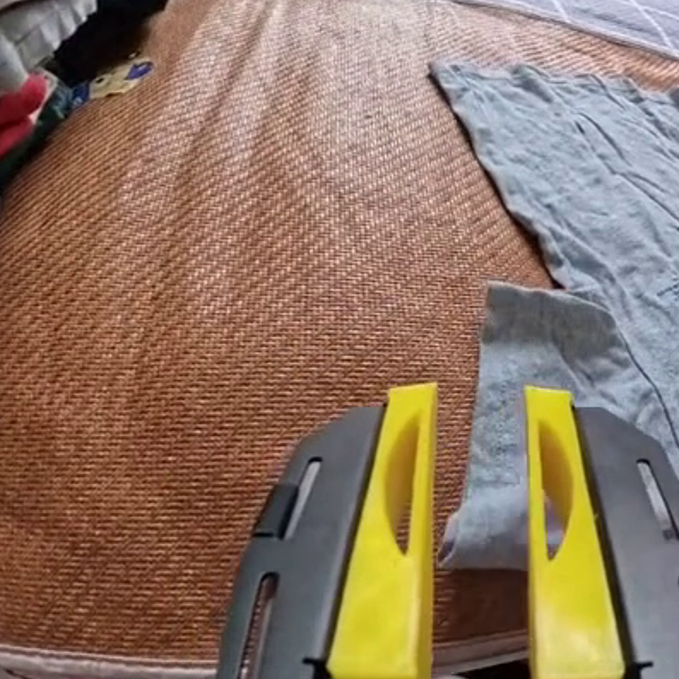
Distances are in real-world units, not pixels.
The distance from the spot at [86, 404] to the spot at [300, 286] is 23.3 centimetres.
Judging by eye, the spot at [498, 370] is 44.0 centimetres from the camera.
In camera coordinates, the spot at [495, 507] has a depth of 36.6 centimetres.
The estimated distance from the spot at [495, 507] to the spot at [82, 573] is 35.9 centimetres.
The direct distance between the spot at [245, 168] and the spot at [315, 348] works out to 26.5 centimetres.
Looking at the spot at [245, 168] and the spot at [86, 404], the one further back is the spot at [245, 168].
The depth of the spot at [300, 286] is 49.0 centimetres.
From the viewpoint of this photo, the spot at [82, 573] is 36.3 centimetres away.
